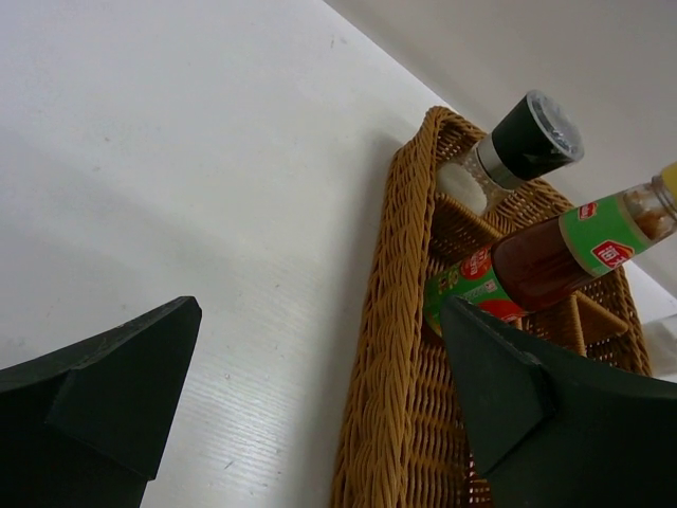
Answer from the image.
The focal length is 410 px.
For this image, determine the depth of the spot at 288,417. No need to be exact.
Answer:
~0.24 metres
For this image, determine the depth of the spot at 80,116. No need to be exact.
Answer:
~0.25 metres
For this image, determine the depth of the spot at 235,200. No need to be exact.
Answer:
~0.29 metres
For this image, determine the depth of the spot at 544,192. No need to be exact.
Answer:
~0.44 metres
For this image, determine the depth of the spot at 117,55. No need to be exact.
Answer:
~0.29 metres
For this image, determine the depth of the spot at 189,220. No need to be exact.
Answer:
~0.26 metres
